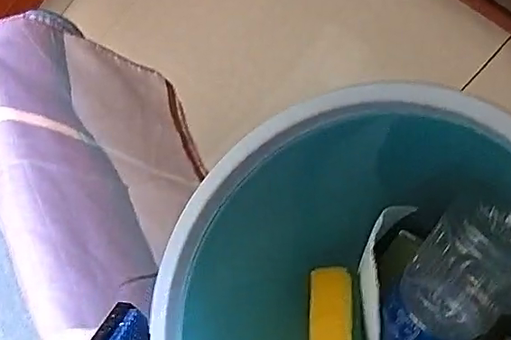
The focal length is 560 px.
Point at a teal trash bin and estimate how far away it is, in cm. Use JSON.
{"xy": [295, 198], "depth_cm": 32.4}
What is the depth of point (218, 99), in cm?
93.5
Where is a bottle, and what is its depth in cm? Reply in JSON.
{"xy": [470, 272], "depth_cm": 28.6}
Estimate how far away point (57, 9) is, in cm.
130.5
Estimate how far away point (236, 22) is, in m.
0.978
